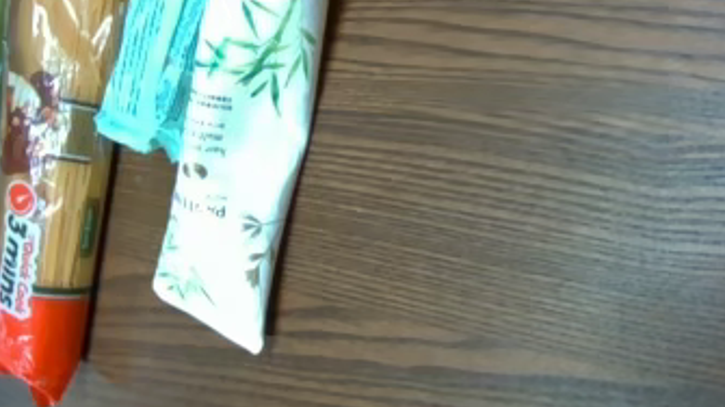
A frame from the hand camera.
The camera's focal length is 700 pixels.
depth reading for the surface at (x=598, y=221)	270 mm
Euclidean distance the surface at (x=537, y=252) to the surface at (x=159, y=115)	191 mm
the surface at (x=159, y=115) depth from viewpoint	345 mm
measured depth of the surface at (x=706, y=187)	251 mm
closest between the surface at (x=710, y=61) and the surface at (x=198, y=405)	the surface at (x=710, y=61)
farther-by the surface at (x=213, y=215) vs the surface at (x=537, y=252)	45 mm
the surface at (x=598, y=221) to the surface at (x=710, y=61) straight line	70 mm
